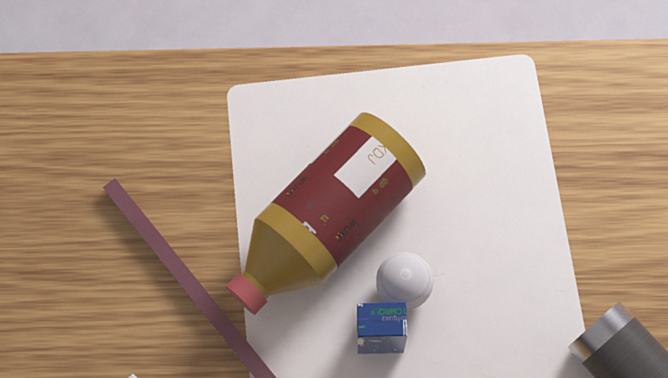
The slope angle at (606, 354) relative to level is 35 degrees.
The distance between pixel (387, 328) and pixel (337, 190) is 0.106 m.
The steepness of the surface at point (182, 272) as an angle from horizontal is 0 degrees.
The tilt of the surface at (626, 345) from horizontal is 1 degree.
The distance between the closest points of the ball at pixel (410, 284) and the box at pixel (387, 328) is 0.005 m.
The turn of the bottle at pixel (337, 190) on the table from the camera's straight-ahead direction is 47 degrees.
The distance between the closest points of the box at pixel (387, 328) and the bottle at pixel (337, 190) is 0.034 m.
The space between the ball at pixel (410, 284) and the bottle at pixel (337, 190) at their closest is 0.021 m.
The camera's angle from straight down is 19 degrees.
